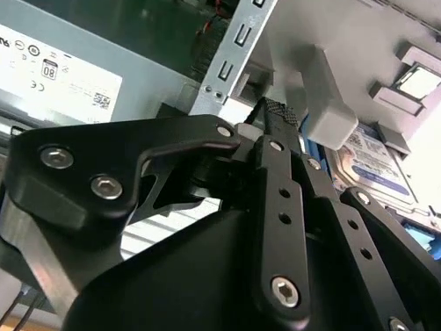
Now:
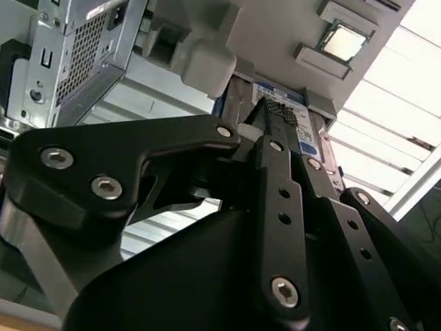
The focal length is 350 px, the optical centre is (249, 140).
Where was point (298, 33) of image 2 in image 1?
[376, 74]
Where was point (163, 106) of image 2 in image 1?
hidden
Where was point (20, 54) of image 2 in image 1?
hidden
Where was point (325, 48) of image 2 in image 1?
[401, 87]
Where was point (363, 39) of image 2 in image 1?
[439, 80]
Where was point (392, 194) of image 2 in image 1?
out of view
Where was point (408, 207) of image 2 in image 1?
out of view
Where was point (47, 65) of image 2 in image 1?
hidden
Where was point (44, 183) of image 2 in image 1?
on the gripper
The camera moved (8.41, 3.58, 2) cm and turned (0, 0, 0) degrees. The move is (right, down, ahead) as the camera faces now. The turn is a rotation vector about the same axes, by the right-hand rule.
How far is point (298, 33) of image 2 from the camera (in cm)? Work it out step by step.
In image 1: (376, 74)
Lens distortion: small
Without the rotation = (376, 74) rotated by (0, 0, 0) degrees = (376, 74)
Shift in x = 376 - 298 = 78 px
Pixels from centre = 376 - 249 = 127 px
Depth = (focal length · move right - pixels from centre · move ahead) / shift = (350 · 8.41 - 127 · 2) / 78 = (2943.5 - 254) / 78 = 2689.5 / 78 = 34.5 cm
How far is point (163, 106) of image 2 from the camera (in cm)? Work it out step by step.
In image 1: hidden, so can't triangulate
Estimated depth ≈ 40.0 cm
